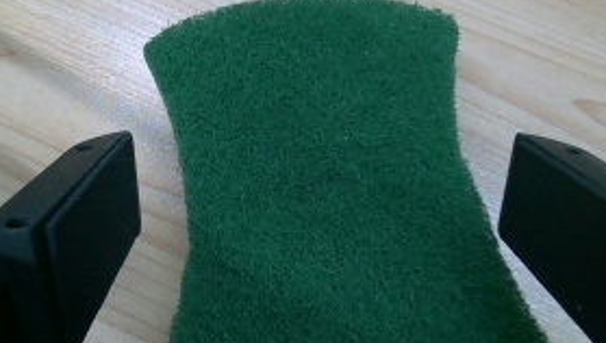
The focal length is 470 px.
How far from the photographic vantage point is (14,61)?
0.442 ft

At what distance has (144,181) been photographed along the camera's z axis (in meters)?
0.126

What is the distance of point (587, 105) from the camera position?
140mm

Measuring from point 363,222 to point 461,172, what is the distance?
0.073ft

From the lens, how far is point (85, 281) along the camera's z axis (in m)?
0.072

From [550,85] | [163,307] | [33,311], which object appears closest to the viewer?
[33,311]

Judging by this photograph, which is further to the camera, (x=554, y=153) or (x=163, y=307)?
(x=163, y=307)

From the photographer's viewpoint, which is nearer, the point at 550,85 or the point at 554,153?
the point at 554,153

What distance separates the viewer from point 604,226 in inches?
2.87

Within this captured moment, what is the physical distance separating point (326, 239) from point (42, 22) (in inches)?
4.58

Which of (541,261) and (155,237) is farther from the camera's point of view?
(155,237)

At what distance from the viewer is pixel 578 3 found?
15.2 cm

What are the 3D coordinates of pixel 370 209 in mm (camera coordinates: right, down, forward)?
(12, 7, 88)

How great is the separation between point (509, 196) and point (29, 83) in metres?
0.130

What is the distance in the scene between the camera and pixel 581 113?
0.457 feet

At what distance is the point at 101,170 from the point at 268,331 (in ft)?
0.126

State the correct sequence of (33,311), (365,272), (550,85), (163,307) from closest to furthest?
(33,311), (365,272), (163,307), (550,85)

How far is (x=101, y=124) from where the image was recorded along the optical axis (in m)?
0.130

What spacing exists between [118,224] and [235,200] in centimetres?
2.2

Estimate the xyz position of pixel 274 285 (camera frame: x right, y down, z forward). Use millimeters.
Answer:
(-5, 19, 81)

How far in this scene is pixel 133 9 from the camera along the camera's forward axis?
0.142m

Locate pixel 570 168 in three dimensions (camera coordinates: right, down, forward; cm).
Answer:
(4.4, -0.1, 8.0)
